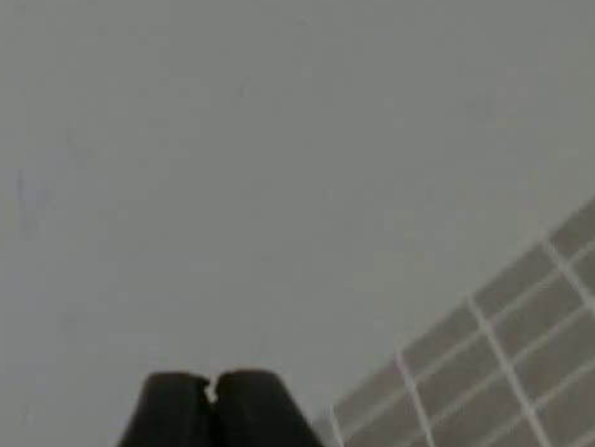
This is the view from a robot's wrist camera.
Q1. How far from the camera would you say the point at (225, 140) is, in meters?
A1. 0.561 meters

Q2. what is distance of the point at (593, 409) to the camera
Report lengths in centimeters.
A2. 49.7 centimeters

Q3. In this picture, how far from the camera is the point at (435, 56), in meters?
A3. 0.562 meters

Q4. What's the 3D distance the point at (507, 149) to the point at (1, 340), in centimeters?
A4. 27.3 centimeters

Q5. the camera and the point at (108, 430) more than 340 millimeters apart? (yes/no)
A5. yes

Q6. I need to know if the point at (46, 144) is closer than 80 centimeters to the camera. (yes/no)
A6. yes

